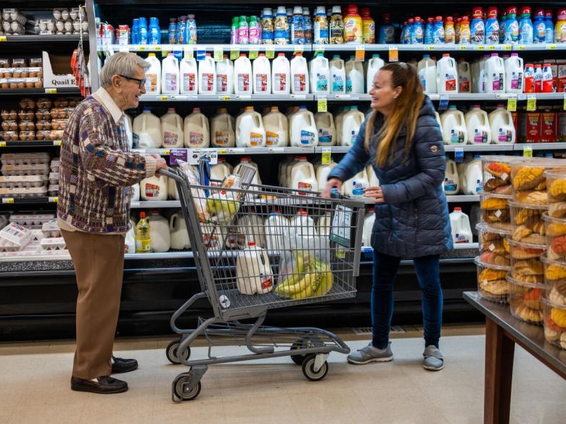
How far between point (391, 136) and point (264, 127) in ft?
4.22

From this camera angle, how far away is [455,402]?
10.2ft

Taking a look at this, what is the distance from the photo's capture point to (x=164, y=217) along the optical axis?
440cm

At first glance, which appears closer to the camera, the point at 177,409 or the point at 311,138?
the point at 177,409

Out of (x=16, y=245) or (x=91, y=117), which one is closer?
(x=91, y=117)

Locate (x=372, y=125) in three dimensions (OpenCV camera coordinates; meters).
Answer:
(0.47, -0.45, 3.43)

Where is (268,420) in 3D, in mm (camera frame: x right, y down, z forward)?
(-63, 932, 2915)

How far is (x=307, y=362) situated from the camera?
333cm

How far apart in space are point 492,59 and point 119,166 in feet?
9.07

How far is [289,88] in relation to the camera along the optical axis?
4326mm

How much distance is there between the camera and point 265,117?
14.3ft

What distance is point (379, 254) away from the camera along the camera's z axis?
3.51m

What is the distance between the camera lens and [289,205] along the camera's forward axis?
3.00 metres

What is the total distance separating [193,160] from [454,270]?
71.2 inches

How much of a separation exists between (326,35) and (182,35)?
3.09ft

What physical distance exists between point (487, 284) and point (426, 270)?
1.26 metres

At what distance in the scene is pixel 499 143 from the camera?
449 cm

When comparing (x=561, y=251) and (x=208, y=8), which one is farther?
(x=208, y=8)

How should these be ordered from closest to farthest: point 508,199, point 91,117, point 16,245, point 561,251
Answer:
point 561,251 < point 508,199 < point 91,117 < point 16,245

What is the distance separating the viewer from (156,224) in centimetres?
425

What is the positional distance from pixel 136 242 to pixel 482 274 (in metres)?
2.55

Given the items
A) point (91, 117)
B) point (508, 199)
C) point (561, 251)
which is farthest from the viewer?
point (91, 117)

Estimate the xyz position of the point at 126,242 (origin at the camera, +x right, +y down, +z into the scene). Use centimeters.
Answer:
(-98, 19, 407)
